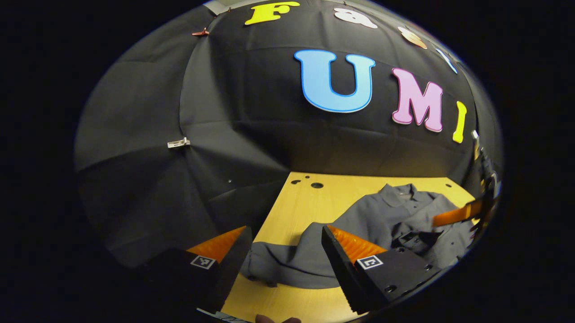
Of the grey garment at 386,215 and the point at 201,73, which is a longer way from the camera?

point at 201,73

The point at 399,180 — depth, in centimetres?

58.4

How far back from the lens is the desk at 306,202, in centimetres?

48.1

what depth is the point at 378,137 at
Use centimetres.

53.4

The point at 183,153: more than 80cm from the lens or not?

No

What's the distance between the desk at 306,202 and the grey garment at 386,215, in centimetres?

28.5

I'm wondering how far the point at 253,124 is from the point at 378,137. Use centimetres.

55.1

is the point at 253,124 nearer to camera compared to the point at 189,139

No

